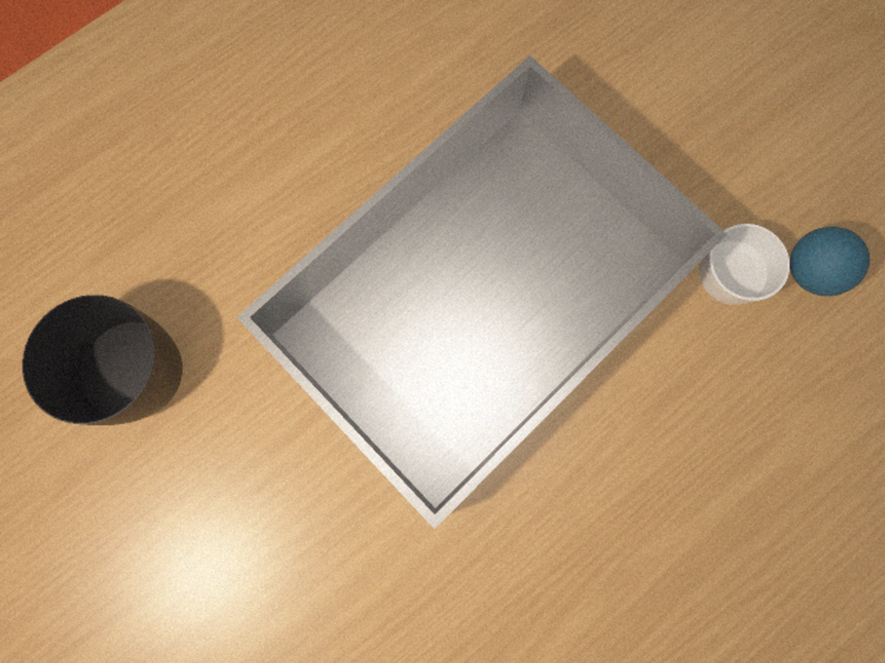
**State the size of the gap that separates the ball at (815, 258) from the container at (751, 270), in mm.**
7mm

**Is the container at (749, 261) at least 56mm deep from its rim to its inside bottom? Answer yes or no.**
no

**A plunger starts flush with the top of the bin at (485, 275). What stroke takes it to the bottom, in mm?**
80mm

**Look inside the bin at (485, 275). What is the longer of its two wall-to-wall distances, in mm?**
343mm

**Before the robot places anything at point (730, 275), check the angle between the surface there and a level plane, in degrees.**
0 deg

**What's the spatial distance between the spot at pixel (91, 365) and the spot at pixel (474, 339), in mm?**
370mm

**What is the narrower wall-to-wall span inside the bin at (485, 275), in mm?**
228mm

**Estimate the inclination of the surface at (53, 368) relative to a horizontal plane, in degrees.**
85 deg

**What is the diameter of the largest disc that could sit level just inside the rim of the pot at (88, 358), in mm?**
109mm

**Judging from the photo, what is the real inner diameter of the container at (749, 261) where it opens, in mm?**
71mm

